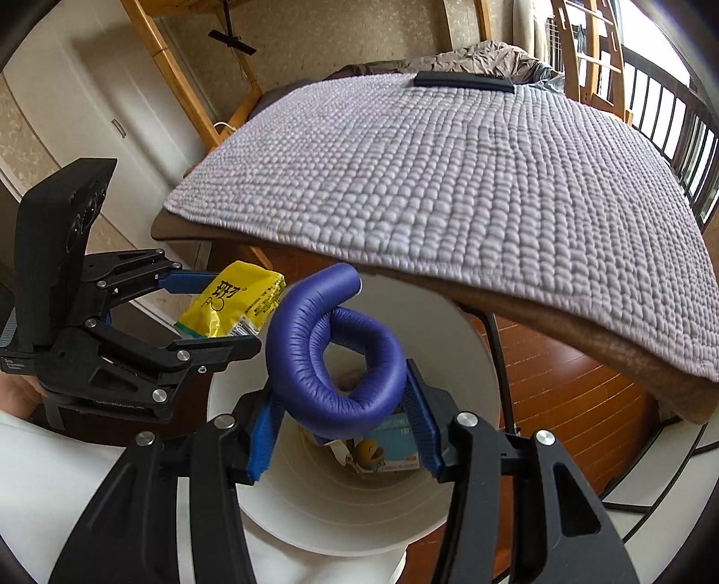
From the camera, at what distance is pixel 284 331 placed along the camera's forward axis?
3.87 inches

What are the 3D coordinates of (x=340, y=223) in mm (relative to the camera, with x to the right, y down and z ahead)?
(-5, -63, 217)

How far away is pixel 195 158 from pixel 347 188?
1.864 metres

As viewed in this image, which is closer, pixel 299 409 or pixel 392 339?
pixel 299 409

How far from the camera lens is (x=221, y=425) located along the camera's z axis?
72 mm

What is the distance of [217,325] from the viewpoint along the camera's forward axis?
0.524ft

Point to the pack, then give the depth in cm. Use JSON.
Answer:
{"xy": [233, 301], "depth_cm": 17.2}

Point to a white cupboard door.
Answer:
(103,121)

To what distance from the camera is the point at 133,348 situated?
0.354 ft

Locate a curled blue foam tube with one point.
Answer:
[332,351]

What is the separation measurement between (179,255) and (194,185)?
3.844ft

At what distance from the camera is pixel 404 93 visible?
0.340 m

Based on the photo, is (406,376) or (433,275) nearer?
(406,376)

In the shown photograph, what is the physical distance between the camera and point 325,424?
8.5 cm

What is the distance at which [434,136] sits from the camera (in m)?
0.253

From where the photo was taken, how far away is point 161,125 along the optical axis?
115.7 cm

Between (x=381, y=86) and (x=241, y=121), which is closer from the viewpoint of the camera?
(x=381, y=86)

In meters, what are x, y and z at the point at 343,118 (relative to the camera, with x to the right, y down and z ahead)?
(-0.003, -0.257, 0.329)

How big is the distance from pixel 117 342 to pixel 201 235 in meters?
0.215
